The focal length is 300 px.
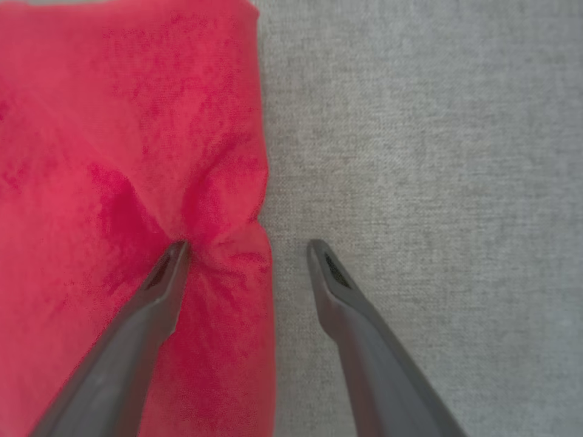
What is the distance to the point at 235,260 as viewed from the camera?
0.103 m

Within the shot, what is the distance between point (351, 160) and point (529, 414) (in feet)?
0.358

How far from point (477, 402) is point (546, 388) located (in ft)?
0.079

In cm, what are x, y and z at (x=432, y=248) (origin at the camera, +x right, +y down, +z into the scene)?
(4.8, 1.0, 10.6)

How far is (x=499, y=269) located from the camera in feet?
0.347

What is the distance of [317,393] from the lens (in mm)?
106

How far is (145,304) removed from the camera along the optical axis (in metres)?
0.075

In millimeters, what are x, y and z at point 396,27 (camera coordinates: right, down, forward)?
(36, -66, 111)

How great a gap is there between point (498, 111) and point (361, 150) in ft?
0.152

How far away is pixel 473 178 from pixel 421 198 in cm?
1.8

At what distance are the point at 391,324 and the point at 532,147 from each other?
0.245ft

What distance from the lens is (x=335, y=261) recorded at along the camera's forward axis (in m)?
0.098

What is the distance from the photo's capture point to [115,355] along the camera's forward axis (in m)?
0.060

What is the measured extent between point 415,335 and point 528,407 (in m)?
0.047

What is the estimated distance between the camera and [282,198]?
0.107 meters

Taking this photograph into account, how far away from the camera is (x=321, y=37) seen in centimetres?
11.1

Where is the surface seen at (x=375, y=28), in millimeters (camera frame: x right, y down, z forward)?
(29, -66, 111)

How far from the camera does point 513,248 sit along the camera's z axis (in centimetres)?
10.6
